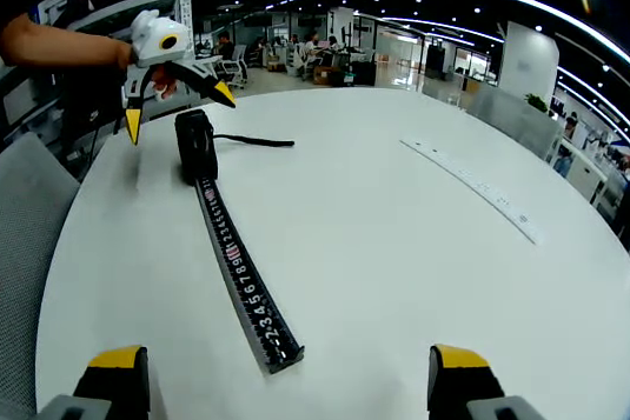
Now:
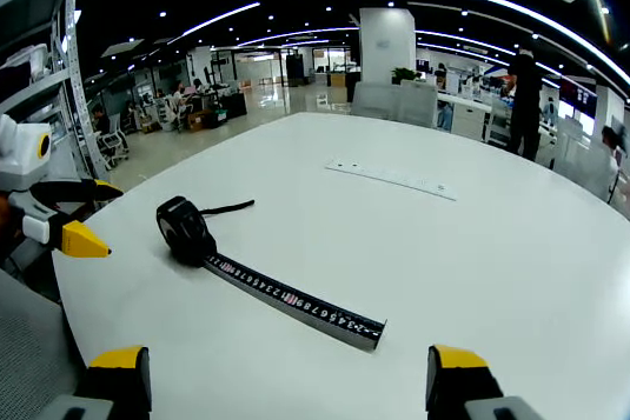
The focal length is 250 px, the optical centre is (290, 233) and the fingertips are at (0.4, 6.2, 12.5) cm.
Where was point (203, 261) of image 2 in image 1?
[195, 180]
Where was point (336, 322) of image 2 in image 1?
[252, 309]
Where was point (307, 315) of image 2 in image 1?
[233, 282]
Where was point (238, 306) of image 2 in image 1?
[189, 237]
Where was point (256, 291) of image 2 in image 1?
[212, 228]
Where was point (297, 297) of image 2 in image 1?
[240, 253]
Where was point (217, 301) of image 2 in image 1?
[177, 223]
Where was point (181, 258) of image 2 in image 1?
[184, 172]
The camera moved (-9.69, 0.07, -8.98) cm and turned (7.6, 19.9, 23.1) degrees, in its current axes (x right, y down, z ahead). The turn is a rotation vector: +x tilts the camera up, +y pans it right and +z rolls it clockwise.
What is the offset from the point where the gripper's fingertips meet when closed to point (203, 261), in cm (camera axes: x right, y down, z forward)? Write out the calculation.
Same point in image 1: (195, 180)
Lens distortion: small
With the camera's turn undone = (195, 180) rotated by (-7.6, -19.9, -23.1) degrees = (68, 276)
Shift in x = 68 - 203 = -135 px
Pixels from centre = 68 - 290 = -222 px
Depth = (focal length * move right - pixels from centre * move ahead) / shift = (250 * (-9.69) - (-222) * (-8.98)) / (-135) = (-2422.5 - 1993.56) / (-135) = -4416.06 / (-135) = 32.7 cm
Right of the camera ≈ -12.0 cm
Down from the camera ≈ 3.9 cm
Offset = (right, down, depth) - fingertips = (-12.0, 3.9, 32.7) - (0.4, 6.2, 12.5) = (-12.4, -2.3, 20.2) cm
Would the fingertips close on that exact spot? no
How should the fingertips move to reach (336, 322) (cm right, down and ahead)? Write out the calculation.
Same point in image 1: (252, 309)
Lens distortion: small
With the camera's turn undone = (252, 309) rotated by (-7.6, -19.9, -23.1) degrees = (199, 386)
Shift in x = 199 - 336 = -137 px
Pixels from centre = 199 - 290 = -91 px
Depth = (focal length * move right - pixels from centre * move ahead) / shift = (250 * (-9.69) - (-91) * (-8.98)) / (-137) = (-2422.5 - 817.18) / (-137) = -3239.68 / (-137) = 23.6 cm
Right of the camera ≈ 4.6 cm
Down from the camera ≈ 9.0 cm
Offset = (right, down, depth) - fingertips = (4.6, 9.0, 23.6) - (0.4, 6.2, 12.5) = (4.2, 2.8, 11.1) cm
Would the fingertips close on that exact spot? no
